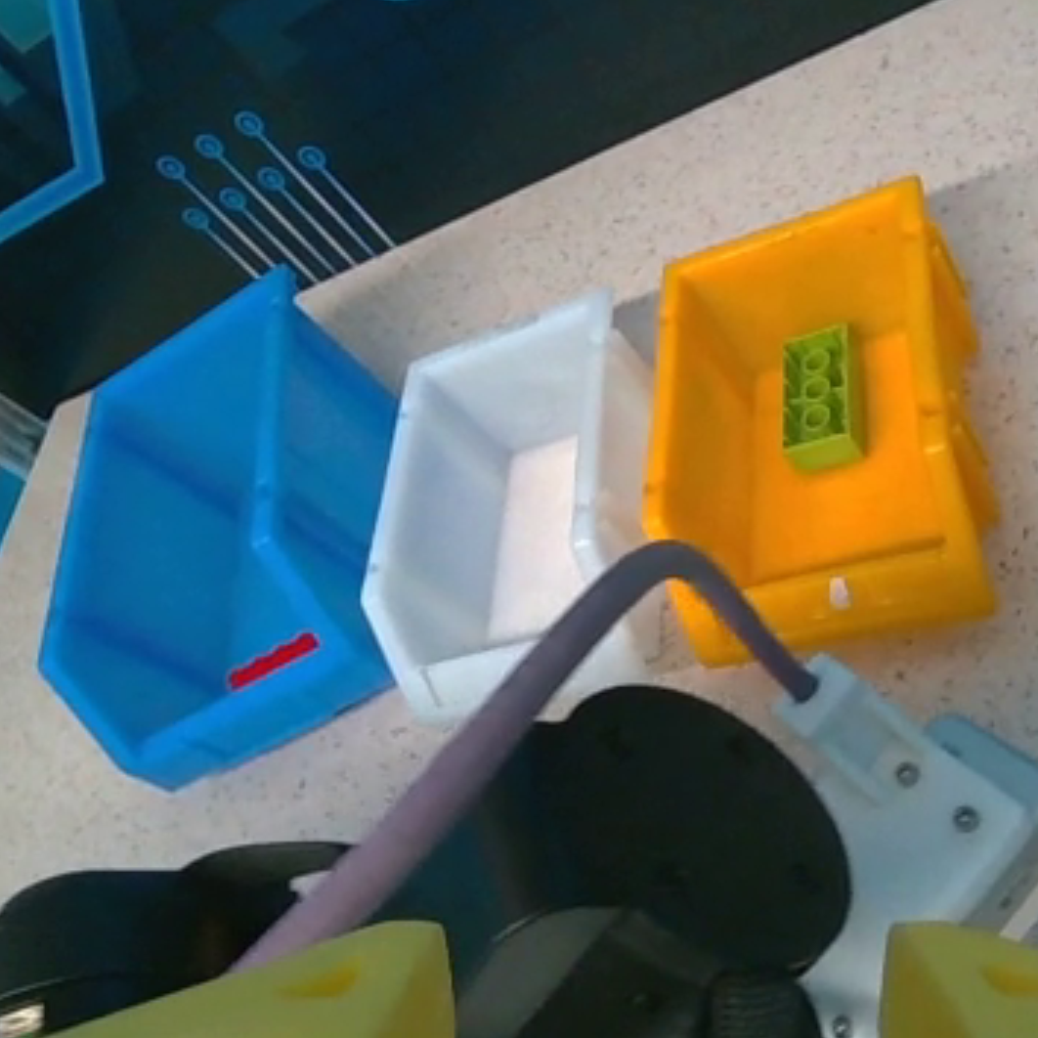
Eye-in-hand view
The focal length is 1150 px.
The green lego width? 3.6 centimeters.
